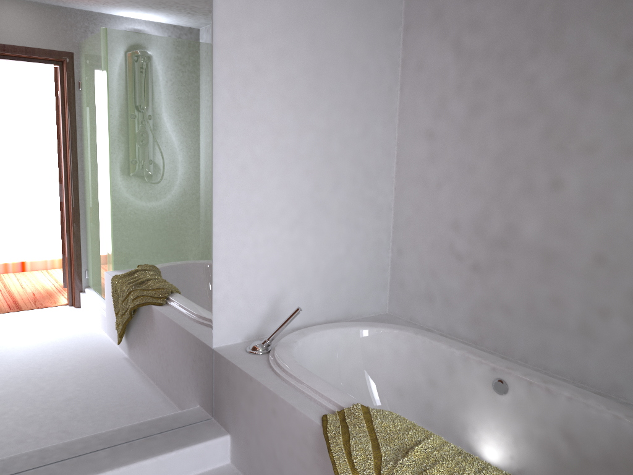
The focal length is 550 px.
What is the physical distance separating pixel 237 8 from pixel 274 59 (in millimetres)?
257

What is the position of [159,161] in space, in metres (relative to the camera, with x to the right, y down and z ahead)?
(-0.61, -0.30, 2.13)

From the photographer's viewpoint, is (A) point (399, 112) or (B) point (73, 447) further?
(A) point (399, 112)

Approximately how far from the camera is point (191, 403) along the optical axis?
7.76ft

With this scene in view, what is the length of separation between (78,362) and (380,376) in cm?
135

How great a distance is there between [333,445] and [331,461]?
5cm

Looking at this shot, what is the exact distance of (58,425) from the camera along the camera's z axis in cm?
205

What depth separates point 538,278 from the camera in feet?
7.40

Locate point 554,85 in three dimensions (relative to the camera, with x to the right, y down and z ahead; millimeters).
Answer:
(930, -596, 2144)

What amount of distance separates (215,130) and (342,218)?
0.80m

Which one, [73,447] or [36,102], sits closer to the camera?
[36,102]

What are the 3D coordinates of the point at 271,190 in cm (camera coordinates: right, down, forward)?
(-20, -21, 247)

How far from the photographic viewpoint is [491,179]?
2.41 metres

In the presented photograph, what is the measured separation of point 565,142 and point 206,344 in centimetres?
168

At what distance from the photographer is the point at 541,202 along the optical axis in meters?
2.22

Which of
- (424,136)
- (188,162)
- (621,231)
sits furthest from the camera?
(424,136)

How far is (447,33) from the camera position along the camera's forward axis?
100 inches

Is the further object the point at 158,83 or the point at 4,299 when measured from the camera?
the point at 158,83

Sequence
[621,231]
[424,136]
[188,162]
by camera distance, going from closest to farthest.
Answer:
[621,231] → [188,162] → [424,136]

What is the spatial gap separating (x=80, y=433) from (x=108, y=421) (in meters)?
0.11

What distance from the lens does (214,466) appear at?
229 cm

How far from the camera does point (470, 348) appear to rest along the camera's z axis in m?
2.40

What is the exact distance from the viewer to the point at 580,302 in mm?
2117
